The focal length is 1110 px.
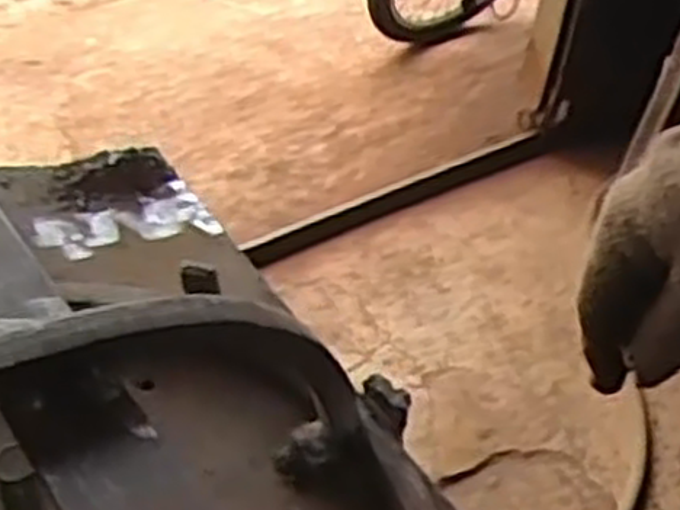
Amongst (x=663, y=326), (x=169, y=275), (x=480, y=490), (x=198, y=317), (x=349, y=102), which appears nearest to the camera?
(x=198, y=317)

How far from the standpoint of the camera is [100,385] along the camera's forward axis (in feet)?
0.772

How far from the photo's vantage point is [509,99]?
1.934 m

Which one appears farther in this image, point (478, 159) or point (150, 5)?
point (150, 5)

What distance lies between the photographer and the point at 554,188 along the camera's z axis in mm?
1783

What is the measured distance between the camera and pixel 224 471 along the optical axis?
329 mm

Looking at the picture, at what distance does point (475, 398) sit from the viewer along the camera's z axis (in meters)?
1.421

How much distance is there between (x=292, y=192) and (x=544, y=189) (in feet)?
1.334

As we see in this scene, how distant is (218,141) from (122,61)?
366 millimetres

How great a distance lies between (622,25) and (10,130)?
0.986m

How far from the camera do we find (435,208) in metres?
1.671

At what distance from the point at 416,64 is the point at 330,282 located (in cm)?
65.4

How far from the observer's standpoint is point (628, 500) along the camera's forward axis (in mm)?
1330

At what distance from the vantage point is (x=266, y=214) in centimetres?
161.6

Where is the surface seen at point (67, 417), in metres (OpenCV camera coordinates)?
(-0.056, 0.033, 0.227)

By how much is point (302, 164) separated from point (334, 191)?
3.73 inches

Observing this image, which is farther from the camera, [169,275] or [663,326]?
[663,326]

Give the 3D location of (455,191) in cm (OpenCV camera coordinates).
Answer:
(17.7, -9.8, 171.0)

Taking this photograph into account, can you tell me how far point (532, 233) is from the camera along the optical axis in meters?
1.690

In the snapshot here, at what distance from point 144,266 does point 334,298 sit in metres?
1.141

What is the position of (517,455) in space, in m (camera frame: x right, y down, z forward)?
(0.220, 0.248, 1.376)

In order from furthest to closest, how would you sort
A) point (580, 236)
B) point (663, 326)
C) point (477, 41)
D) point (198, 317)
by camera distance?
point (477, 41), point (580, 236), point (663, 326), point (198, 317)

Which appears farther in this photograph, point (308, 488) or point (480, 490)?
point (480, 490)
